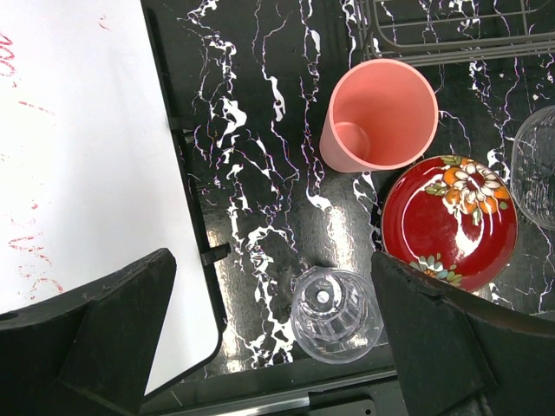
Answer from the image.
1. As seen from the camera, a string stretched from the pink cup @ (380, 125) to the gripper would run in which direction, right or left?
Left.
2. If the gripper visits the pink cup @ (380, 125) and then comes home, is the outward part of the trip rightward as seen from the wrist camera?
Yes.
